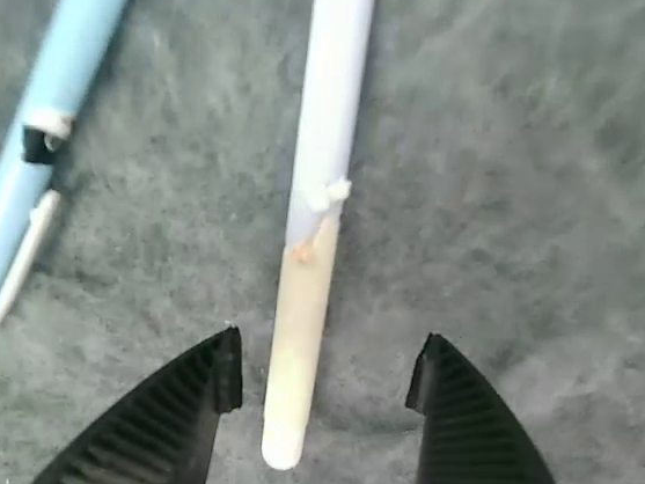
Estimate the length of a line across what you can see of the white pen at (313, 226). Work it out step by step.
Physical span ≈ 1.2 cm
Opposite edges: (287, 223), (338, 229)
Span in the image = sqrt((338 - 287)^2 + (229 - 223)^2) = 51 px
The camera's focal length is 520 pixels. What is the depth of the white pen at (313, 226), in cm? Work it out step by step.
Depth = focal length * physical span / span in the image = 520 * 1.2 / 51 = 12.2 cm
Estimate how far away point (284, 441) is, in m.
0.140
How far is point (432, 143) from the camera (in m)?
0.123
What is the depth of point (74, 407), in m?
0.145
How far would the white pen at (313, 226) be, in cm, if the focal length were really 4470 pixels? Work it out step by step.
Depth = focal length * physical span / span in the image = 4470 * 1.2 / 51 = 105.2 cm
